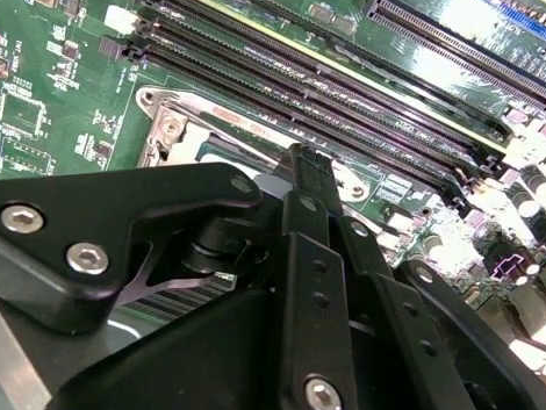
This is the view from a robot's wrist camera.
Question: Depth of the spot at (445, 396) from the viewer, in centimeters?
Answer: 7.4 centimeters

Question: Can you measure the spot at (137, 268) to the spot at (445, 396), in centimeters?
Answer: 6.4 centimeters

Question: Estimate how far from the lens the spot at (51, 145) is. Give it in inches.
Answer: 7.5 inches

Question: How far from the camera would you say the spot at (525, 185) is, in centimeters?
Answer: 19.3 centimeters

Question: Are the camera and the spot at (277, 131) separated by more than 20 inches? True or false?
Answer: false

